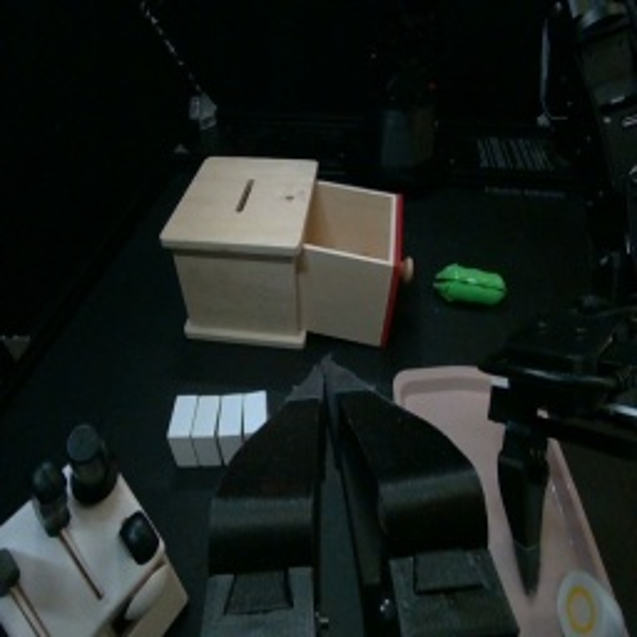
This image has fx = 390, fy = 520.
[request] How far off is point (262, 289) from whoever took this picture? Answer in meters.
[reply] 0.453
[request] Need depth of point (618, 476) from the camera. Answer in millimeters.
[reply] 379
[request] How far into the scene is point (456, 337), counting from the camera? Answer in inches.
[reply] 19.5
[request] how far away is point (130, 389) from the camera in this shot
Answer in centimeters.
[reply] 46.2
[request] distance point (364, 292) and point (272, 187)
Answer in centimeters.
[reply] 15.4
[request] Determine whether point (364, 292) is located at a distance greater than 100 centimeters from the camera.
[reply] no
